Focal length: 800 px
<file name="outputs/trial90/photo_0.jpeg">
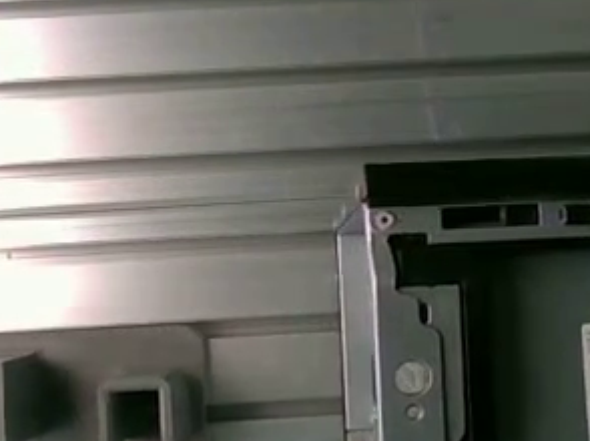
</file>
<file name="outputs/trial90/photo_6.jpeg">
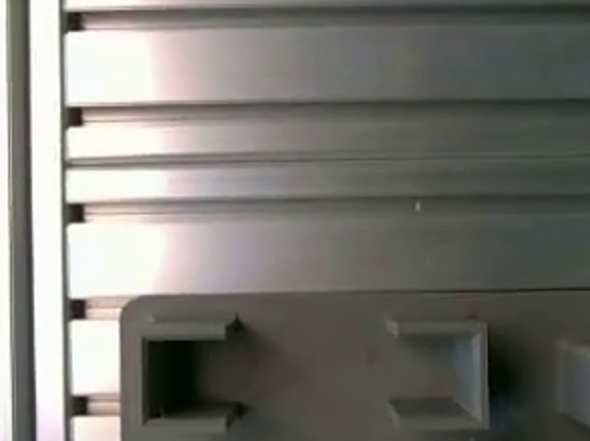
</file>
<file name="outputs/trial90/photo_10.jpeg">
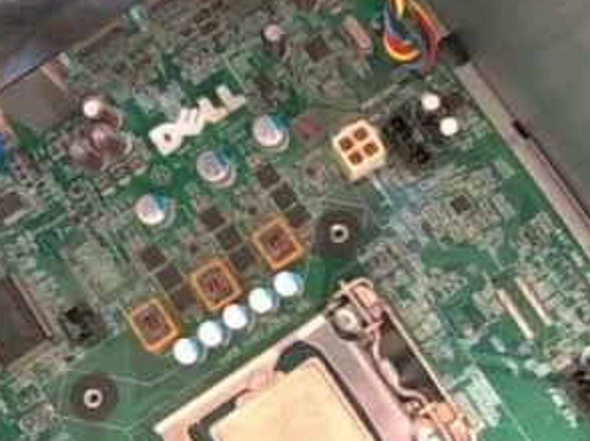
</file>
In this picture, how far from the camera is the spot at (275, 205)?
21.1cm, roughly.
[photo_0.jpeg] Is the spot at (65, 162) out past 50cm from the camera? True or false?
false
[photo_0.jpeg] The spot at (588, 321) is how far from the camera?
Approximately 22.0cm.
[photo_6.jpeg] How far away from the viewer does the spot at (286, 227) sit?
Looks like 33.0cm.
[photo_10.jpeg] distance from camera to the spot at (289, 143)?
It's about 21.4cm away.
